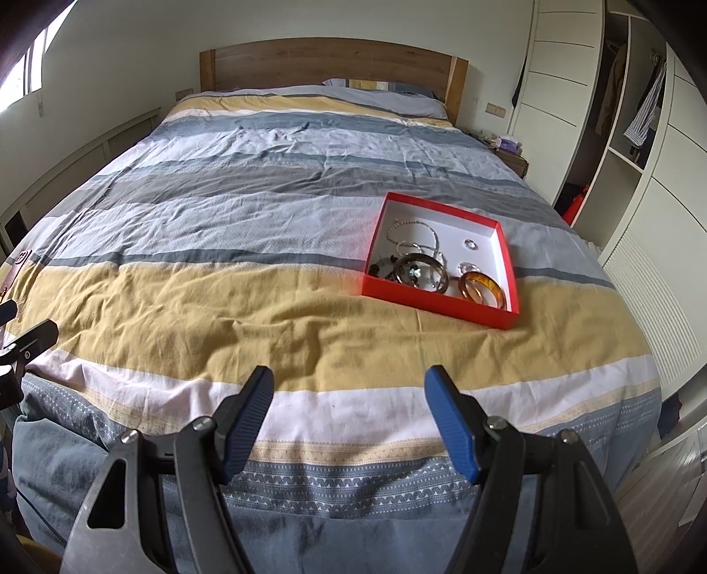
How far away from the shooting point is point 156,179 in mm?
527

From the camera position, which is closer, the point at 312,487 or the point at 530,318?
the point at 312,487

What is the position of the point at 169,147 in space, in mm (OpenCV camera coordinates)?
(-669, -555, 725)

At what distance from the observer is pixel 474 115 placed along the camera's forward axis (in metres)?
1.54

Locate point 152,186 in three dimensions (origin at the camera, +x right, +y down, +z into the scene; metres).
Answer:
(-0.489, -0.275, 0.499)

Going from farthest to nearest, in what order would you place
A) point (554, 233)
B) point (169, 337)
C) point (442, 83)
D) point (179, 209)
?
point (442, 83) → point (554, 233) → point (179, 209) → point (169, 337)

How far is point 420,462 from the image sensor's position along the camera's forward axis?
202mm

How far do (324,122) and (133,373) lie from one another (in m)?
1.10

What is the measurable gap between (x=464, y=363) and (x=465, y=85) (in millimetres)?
2057

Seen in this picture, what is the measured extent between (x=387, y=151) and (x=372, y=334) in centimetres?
65.8

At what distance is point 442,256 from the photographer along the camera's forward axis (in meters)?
0.40

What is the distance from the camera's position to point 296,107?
112.9 cm

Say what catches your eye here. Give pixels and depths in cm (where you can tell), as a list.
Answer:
- dark metal bangle (422,271)
- amber bangle (482,288)
- small ring (471,243)
- silver chain (413,233)
- nightstand (507,157): 142.9 cm

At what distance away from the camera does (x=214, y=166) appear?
0.57 metres

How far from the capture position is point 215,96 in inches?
43.99

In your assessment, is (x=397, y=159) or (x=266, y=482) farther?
(x=397, y=159)

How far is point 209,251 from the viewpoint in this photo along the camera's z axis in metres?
0.35

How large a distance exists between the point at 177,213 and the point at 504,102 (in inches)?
87.98
